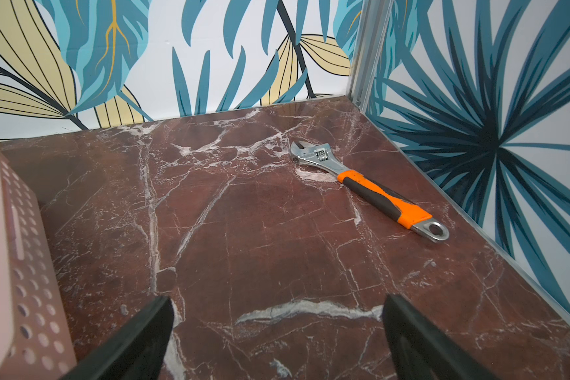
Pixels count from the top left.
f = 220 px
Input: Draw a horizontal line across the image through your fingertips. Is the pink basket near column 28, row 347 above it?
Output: No.
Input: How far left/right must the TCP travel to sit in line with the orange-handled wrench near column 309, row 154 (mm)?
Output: Roughly 42 millimeters right.
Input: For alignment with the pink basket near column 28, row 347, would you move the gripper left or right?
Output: Left.
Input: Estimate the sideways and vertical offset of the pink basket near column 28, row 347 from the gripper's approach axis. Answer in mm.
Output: The gripper should go 137 millimeters left and 44 millimeters down.
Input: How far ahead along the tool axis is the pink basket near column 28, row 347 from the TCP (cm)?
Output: Something like 0.7 centimeters.
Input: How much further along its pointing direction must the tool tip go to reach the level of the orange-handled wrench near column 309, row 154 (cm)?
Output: Around 22.2 centimeters to go.
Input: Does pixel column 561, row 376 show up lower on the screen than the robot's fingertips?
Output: Yes.
